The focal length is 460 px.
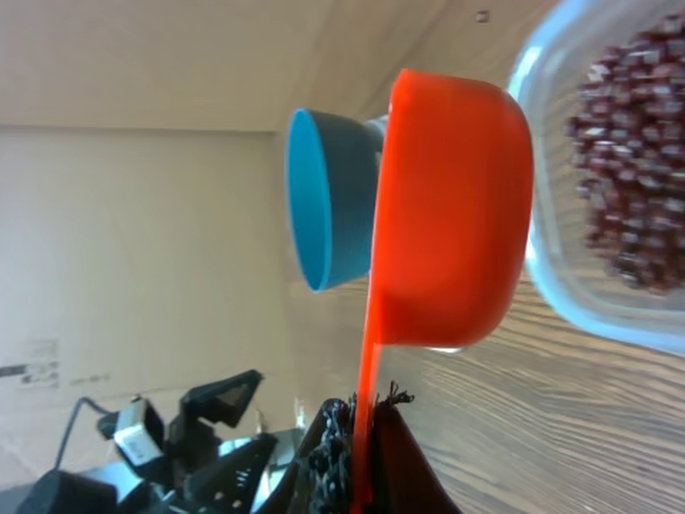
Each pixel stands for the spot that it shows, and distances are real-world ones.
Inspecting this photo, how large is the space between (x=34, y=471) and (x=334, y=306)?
79.6 centimetres

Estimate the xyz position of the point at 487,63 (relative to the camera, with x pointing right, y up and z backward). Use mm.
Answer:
(101, 134, -313)

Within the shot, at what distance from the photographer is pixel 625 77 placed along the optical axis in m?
0.166

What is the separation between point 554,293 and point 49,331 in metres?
1.146

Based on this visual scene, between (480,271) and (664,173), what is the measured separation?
11.0cm

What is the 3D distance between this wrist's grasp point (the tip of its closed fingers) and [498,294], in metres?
0.037

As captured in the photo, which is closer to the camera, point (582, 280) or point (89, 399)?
point (582, 280)

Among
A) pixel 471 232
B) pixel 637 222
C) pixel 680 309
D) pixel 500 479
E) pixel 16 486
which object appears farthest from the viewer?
pixel 16 486

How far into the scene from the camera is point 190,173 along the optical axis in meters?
1.137

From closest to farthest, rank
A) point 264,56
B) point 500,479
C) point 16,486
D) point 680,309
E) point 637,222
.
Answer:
point 680,309
point 637,222
point 500,479
point 264,56
point 16,486

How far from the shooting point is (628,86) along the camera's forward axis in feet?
0.541

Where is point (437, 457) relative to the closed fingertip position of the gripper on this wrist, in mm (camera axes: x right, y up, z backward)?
(89, -164, -359)

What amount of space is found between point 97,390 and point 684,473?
1140 millimetres

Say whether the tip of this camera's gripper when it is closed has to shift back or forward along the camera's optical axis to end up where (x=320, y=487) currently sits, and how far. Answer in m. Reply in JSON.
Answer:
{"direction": "back", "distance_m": 0.034}

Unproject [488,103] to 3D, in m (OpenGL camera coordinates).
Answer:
(0.029, 0.030, -0.088)

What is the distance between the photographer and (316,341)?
37.41 inches

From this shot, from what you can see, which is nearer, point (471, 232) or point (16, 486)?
point (471, 232)

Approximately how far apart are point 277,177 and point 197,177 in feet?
0.630

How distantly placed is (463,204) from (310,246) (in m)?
0.412

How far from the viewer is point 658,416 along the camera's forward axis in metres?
0.211

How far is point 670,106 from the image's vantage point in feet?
0.491

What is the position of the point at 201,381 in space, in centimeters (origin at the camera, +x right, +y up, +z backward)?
(-33.7, -30.1, -113.9)

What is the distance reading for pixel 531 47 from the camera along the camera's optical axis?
0.542ft

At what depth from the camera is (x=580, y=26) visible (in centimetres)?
15.1

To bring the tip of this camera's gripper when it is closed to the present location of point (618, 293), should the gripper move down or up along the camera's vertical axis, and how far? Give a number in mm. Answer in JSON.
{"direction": "up", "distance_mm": 21}

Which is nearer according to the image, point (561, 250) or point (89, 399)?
point (561, 250)

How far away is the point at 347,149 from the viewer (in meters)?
0.364
